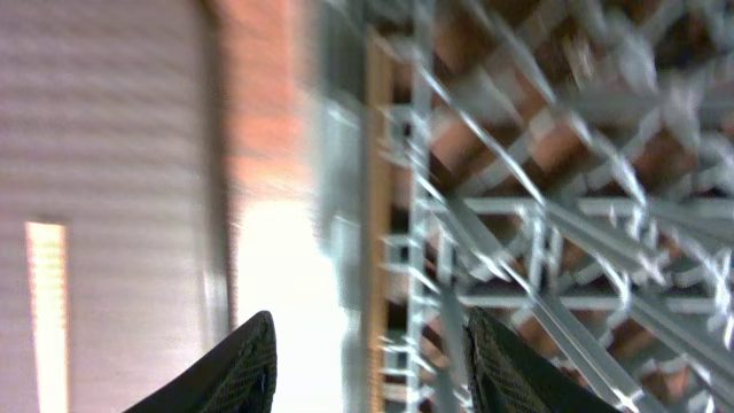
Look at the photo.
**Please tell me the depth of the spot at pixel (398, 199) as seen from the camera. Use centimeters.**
20.8 centimeters.

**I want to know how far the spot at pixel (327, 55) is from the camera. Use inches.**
7.8 inches.

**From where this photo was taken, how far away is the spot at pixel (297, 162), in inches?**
8.4 inches.

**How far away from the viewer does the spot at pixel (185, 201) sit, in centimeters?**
21.8 centimeters.

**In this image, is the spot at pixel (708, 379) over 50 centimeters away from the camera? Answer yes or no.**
No.

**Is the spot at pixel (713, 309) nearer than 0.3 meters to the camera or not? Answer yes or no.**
Yes.

